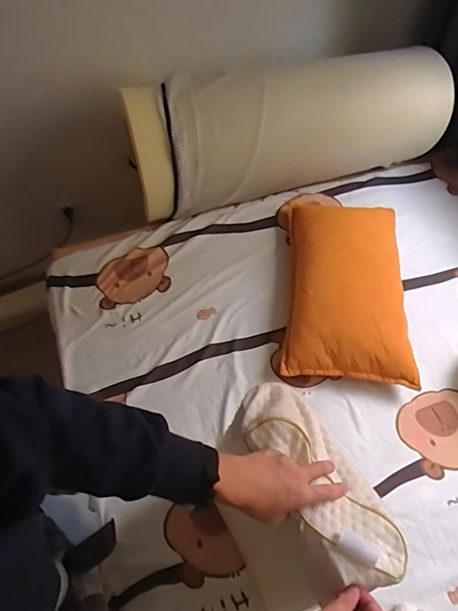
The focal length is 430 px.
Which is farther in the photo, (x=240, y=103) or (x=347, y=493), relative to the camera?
(x=240, y=103)

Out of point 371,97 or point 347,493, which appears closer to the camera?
point 347,493

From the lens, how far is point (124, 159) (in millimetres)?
1270

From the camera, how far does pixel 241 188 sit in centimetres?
123.0

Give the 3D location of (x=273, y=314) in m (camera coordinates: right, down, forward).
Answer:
(0.120, 0.024, 1.146)

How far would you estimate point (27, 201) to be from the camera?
1.35 metres

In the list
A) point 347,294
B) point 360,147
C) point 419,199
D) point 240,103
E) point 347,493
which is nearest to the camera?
point 347,493

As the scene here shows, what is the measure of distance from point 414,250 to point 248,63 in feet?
2.33

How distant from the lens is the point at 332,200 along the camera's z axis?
1.34 meters

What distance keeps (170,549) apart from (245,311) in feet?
1.91

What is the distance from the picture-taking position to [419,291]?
1188mm

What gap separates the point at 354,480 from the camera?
22.95 inches

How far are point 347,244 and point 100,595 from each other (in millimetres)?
966

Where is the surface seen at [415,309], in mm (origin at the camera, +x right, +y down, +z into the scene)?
(507, 12, 1162)

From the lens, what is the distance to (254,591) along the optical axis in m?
0.86

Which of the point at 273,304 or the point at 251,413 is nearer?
the point at 251,413

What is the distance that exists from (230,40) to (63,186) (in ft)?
2.13

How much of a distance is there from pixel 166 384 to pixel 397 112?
913mm

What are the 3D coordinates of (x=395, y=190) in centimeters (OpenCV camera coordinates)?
(52.1, -35.9, 134.2)

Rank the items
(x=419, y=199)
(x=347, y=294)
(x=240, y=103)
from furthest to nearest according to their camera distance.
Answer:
(x=419, y=199), (x=347, y=294), (x=240, y=103)

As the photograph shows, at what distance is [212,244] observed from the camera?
4.091 feet

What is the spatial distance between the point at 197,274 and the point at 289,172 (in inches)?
15.47

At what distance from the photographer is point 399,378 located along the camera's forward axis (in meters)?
1.03
